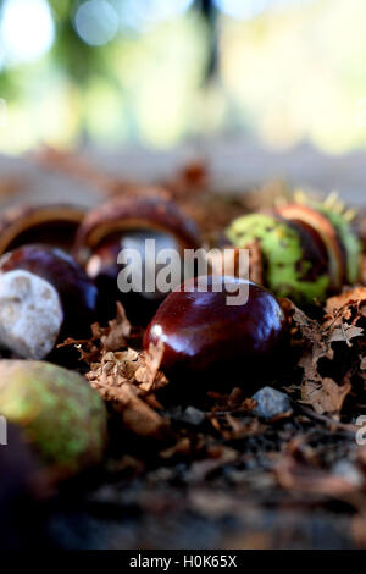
> Which of the brown seed pod at 133,235 and the small pebble is at the front, depth-wise? Answer in a sentence.
The nearer one is the small pebble.
> Where along the depth axis is the green spiky chestnut husk at 279,257, counting from the camera in mm? Tell me briefly.
About 254 millimeters from the camera.
> Say the depth of the shiny brown chestnut at 218,332. Report lengths in mm. Tell me briefly.
193 millimeters.
